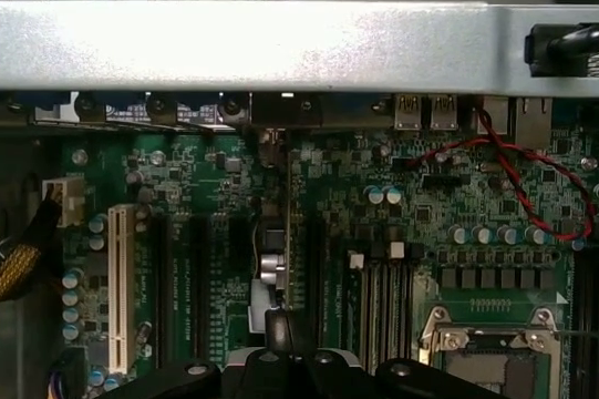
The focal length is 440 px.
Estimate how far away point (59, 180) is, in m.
0.211
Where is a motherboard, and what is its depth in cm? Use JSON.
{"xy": [410, 254], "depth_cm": 21.7}
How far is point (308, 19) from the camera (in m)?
0.079
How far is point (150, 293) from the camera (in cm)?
23.3
